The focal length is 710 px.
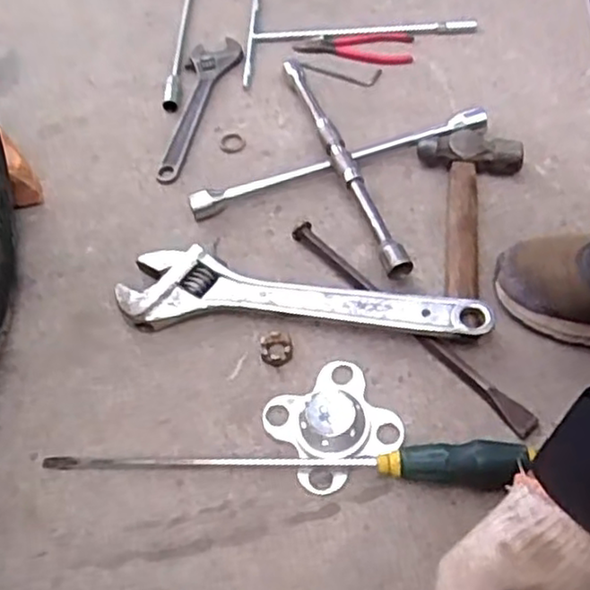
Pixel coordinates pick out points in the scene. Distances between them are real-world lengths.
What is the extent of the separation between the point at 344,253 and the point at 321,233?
0.034 meters

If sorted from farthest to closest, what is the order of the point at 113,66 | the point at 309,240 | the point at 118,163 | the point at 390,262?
1. the point at 113,66
2. the point at 118,163
3. the point at 309,240
4. the point at 390,262

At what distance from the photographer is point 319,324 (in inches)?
26.21

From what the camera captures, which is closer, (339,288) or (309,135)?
(339,288)

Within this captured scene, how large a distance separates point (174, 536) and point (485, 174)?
0.478m

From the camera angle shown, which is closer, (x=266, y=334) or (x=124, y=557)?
(x=124, y=557)

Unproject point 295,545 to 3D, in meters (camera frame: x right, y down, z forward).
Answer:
(0.000, 0.203, 0.578)

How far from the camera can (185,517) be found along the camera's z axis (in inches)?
23.44

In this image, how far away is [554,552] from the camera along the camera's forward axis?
1.255 feet

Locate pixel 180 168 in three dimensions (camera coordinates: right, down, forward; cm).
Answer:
(-12.8, -14.2, 79.9)

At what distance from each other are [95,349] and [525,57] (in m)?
0.609

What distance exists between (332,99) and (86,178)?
298 mm

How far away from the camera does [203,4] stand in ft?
3.140

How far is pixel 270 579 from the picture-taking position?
1.865 feet

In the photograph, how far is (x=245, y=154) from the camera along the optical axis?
2.656 ft

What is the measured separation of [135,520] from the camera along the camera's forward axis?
23.51 inches

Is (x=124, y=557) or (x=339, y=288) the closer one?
(x=124, y=557)

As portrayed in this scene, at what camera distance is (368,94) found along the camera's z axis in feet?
2.791

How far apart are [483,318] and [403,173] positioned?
21.4cm

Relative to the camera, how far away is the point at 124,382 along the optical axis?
0.667 meters

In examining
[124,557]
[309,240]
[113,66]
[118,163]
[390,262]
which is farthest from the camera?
[113,66]

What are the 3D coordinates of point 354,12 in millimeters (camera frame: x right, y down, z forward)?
(77, -367, 918)

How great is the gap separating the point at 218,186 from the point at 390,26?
338mm
